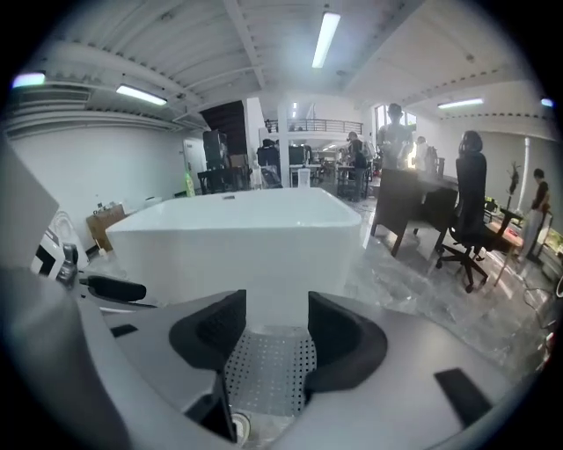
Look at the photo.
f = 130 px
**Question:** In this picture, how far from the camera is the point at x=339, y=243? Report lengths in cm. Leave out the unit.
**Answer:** 36

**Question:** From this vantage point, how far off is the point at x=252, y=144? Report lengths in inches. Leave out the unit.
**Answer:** 127

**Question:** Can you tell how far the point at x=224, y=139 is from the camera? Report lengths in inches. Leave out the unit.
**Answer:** 127

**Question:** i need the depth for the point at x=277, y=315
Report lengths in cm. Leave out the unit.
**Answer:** 53

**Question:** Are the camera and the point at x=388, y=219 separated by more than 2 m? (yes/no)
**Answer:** no

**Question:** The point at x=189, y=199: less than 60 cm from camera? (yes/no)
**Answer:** no

